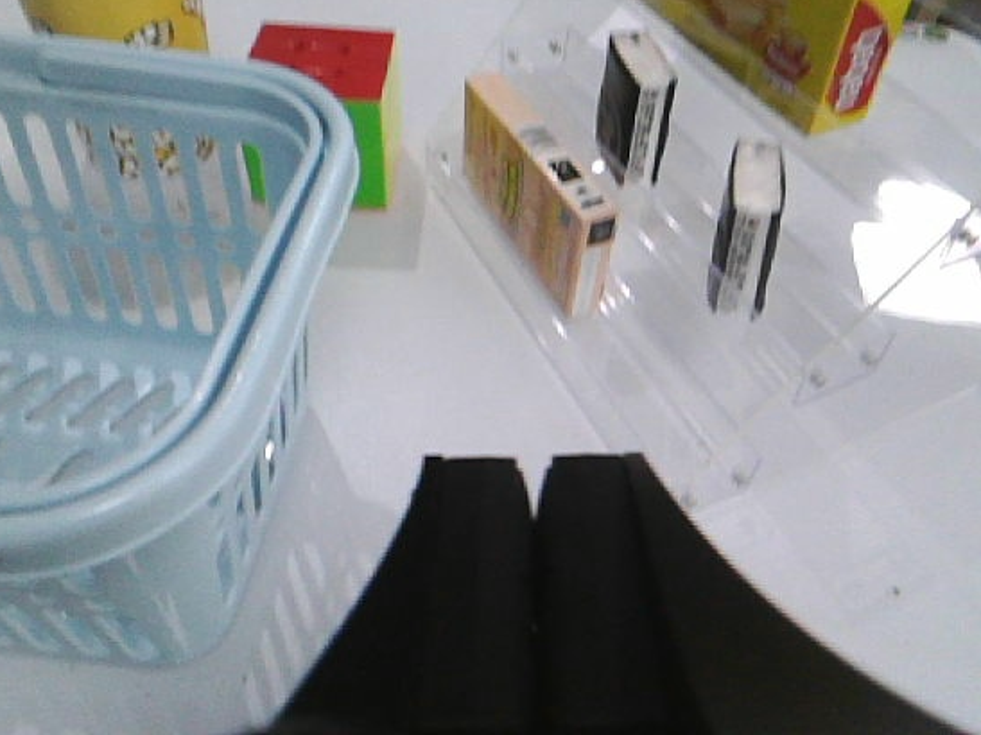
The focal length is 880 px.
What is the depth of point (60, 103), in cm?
38.2
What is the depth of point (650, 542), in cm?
9.2
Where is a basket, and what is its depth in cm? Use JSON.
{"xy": [151, 201], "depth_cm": 41.3}
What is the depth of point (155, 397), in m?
0.468
